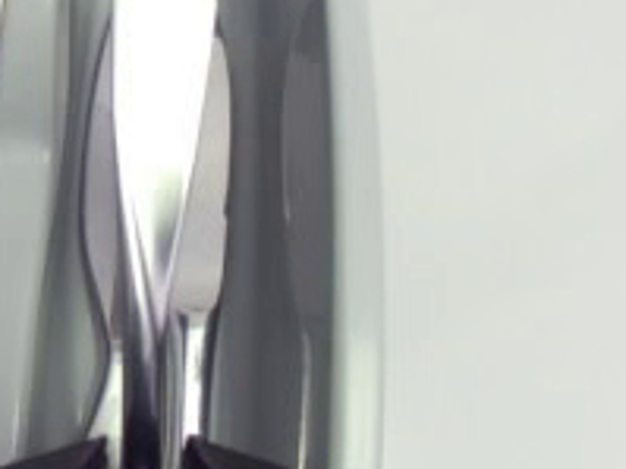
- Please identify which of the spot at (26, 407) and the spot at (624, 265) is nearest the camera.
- The spot at (26, 407)
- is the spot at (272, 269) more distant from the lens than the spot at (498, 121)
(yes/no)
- No
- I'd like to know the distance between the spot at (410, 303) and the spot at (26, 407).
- 4.0 in
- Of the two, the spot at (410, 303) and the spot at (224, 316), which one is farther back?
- The spot at (410, 303)
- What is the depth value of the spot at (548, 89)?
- 8.9 in
